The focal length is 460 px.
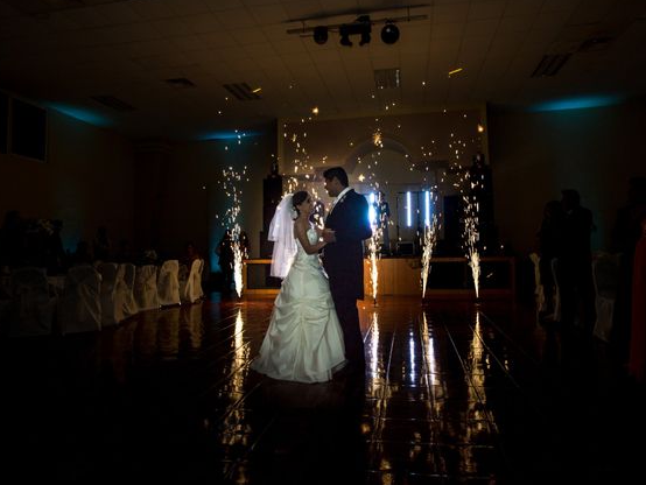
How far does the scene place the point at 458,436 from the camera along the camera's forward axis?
7.39 ft

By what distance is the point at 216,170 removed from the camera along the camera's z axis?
13036mm

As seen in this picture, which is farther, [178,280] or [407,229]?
[407,229]

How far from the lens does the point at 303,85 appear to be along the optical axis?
9.10 meters

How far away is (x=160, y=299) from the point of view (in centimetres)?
841

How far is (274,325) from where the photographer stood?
345cm

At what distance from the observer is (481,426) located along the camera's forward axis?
2385 mm

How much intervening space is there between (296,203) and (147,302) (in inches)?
215

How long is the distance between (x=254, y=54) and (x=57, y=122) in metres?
5.63

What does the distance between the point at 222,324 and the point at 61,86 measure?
6.28 meters

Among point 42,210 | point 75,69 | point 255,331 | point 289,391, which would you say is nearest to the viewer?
point 289,391

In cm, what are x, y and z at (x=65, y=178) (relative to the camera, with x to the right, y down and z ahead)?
(-590, -147, 1066)

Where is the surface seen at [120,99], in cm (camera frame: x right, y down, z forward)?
(-429, -303, 975)

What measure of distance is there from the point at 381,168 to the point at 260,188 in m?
3.38

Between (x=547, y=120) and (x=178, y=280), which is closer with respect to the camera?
(x=178, y=280)

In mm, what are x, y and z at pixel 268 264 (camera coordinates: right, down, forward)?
(-1240, 493, 10580)

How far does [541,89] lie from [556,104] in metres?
1.33

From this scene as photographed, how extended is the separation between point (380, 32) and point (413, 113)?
4160 millimetres

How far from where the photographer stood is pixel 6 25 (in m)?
6.57

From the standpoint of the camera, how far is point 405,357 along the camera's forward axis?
4102mm

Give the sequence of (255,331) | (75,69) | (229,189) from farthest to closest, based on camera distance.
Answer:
(229,189), (75,69), (255,331)

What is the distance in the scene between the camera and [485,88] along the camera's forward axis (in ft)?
30.5

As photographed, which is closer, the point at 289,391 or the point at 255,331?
the point at 289,391
